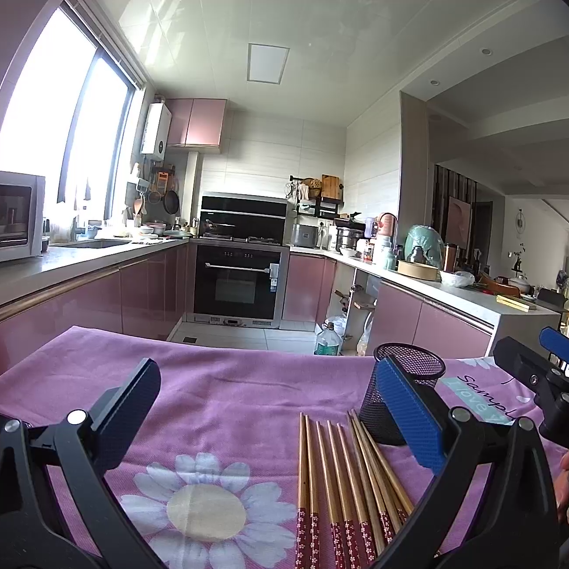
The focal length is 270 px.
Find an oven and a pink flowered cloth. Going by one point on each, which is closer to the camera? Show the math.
Oven: at (238, 283), depth ≈ 237.5 cm
Pink flowered cloth: at (206, 479), depth ≈ 18.0 cm
Compare the depths: 18.0 < 237.5
Closer: pink flowered cloth
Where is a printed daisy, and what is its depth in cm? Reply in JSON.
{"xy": [194, 498], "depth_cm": 15.5}
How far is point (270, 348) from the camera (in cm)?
206.8
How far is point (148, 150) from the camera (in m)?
2.003
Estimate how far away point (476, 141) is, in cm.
188.0
